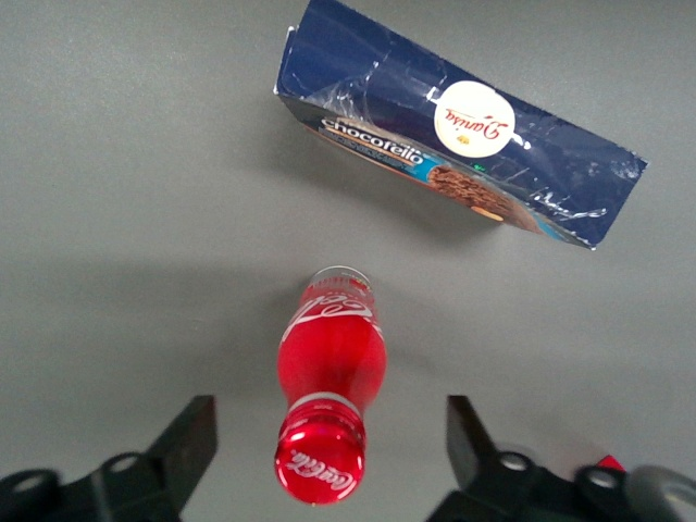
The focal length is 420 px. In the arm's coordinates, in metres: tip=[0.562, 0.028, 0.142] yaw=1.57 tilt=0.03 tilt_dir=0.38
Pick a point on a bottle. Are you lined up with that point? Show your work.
Bottle: at (332, 353)
Spot straight below the gripper: (326, 405)
Gap right in the picture ≈ 0.002 m
Gap up in the picture ≈ 0.012 m
Picture right, in the arm's axes = (cos(yaw), sin(yaw)) = (cos(1.57), sin(1.57)) = (0.001, 1.000)
Picture up, in the arm's axes = (-sin(yaw), cos(yaw)) = (-1.000, 0.001)
Move = gap right × picture right + gap up × picture up = 0.002 × (0.001, 1.000) + 0.012 × (-1.000, 0.001) = (-0.012, 0.002) m
Target = tip + move = (0.562, 0.028) + (-0.012, 0.002) = (0.550, 0.030) m
Length of the move = √((-0.012)² + 0.002²) = 0.012 m
Lined up (within 0.02 m)? 0.012 < 0.02, so yes
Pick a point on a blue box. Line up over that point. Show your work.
Blue box: at (363, 86)
Spot straight below the gripper: (326, 405)
Gap right in the picture ≈ 0.017 m
Gap up in the picture ≈ 0.119 m
Picture right, in the arm's axes = (cos(yaw), sin(yaw)) = (cos(1.57), sin(1.57)) = (0.001, 1.000)
Picture up, in the arm's axes = (-sin(yaw), cos(yaw)) = (-1.000, 0.001)
Move = gap right × picture right + gap up × picture up = 0.017 × (0.001, 1.000) + 0.119 × (-1.000, 0.001) = (-0.119, 0.017) m
Target = tip + move = (0.562, 0.028) + (-0.119, 0.017) = (0.443, 0.045) m
Length of the move = √((-0.119)² + 0.017²) = 0.120 m
Lined up before moving (within 0.02 m)? 0.120 ≥ 0.02, so no
